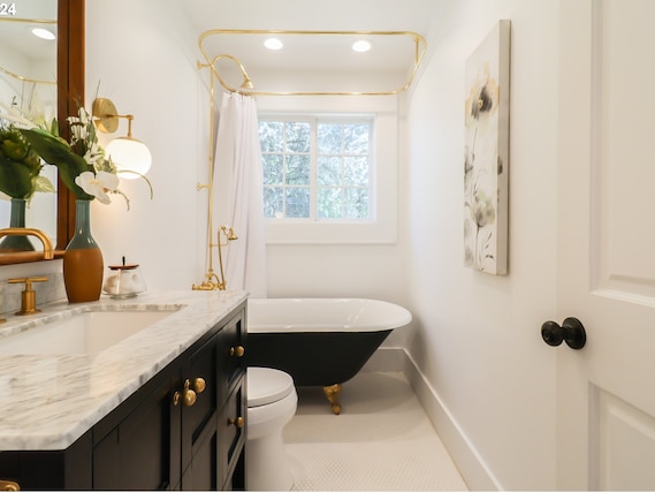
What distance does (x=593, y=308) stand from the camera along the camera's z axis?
702 mm

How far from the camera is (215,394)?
0.96 m

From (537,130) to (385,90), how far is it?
6.72ft

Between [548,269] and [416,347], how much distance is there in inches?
65.1

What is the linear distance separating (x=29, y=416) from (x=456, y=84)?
1967 mm

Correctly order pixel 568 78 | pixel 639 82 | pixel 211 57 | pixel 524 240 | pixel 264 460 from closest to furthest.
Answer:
1. pixel 639 82
2. pixel 568 78
3. pixel 524 240
4. pixel 264 460
5. pixel 211 57

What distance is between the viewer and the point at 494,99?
1.26m

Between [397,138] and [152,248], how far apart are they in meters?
2.09

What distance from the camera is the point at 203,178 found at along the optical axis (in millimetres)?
2539

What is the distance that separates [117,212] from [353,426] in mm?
1735

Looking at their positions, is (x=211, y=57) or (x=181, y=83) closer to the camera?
(x=181, y=83)

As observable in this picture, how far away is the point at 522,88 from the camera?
1.15 m

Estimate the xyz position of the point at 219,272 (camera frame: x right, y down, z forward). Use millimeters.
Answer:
(-856, 210, 2659)

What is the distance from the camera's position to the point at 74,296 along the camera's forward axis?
1116 mm

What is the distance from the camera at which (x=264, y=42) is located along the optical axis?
2430 millimetres

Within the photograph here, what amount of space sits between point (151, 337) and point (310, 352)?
4.74 ft

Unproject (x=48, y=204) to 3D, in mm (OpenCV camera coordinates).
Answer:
(-937, -140, 1137)

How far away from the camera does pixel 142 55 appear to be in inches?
65.1

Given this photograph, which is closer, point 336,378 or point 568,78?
point 568,78

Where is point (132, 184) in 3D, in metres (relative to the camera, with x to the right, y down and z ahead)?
(-0.92, -0.29, 1.59)

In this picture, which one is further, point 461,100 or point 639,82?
point 461,100

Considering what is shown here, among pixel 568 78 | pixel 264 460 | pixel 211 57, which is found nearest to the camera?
pixel 568 78

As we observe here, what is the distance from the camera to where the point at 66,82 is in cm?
120
